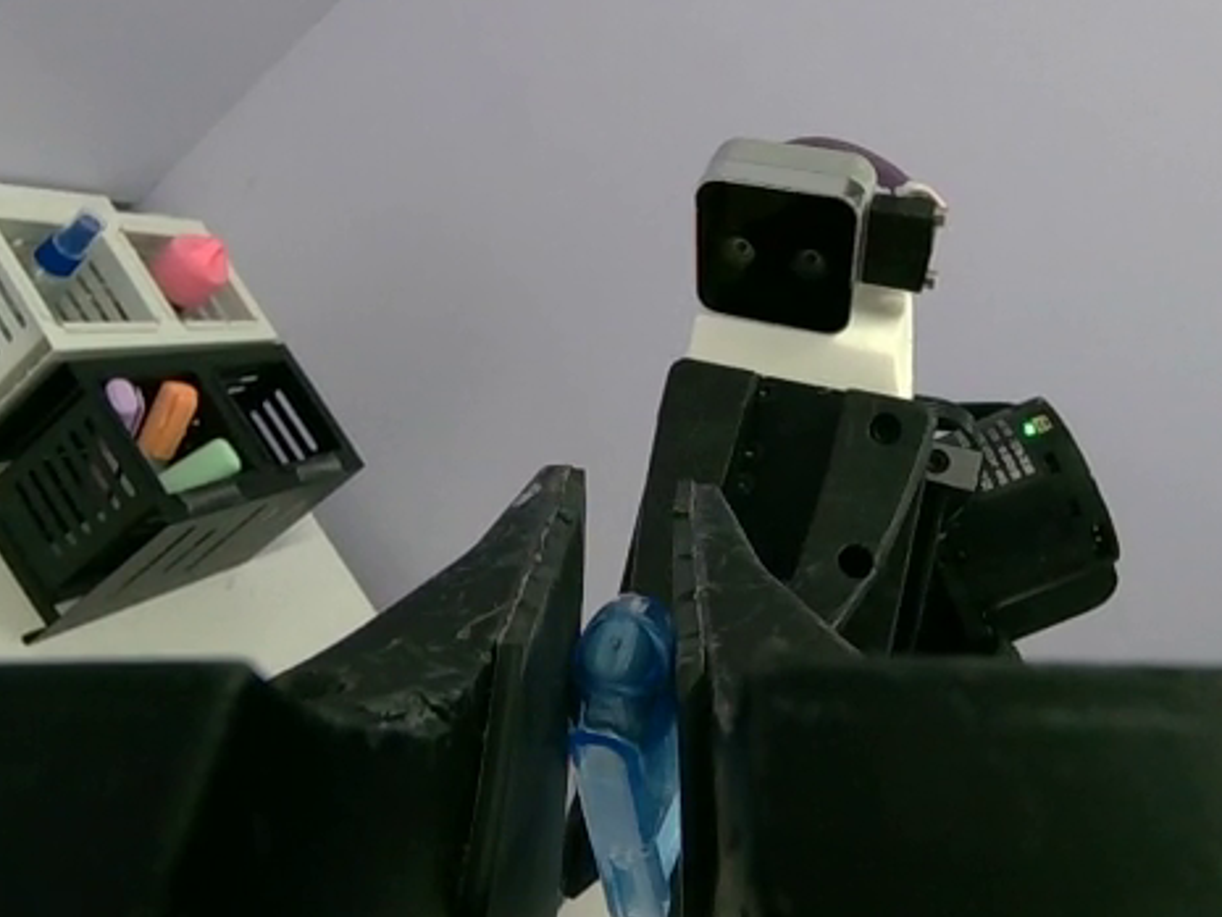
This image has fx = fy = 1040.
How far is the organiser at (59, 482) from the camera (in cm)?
62.4
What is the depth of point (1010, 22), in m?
0.711
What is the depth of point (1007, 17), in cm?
71.2
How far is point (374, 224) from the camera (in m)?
0.865
